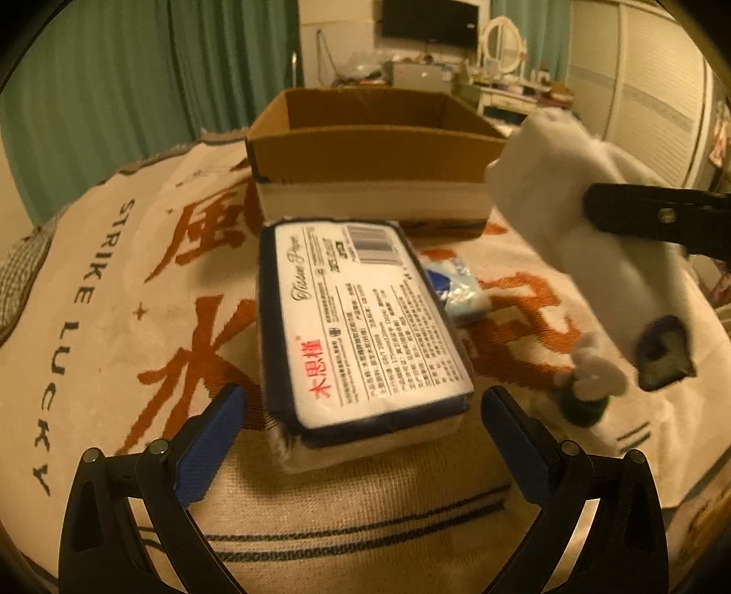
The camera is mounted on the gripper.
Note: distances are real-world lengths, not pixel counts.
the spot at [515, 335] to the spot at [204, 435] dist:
0.188m
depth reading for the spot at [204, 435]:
0.072m
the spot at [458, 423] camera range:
0.100m
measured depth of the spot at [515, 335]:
0.175m
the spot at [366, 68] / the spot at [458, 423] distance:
1.878m
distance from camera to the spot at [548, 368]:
0.153m
